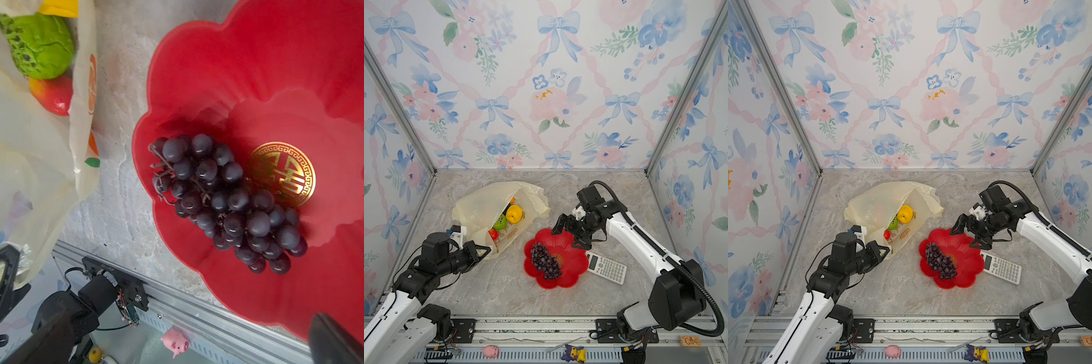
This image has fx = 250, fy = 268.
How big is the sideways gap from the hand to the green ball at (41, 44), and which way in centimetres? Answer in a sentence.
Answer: I'd say 15.4 cm left.
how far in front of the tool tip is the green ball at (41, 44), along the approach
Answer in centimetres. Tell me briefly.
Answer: The green ball at (41, 44): 24.1 cm.
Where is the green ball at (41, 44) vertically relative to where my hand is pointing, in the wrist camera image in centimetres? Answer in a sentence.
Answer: I'd say 9.1 cm up.
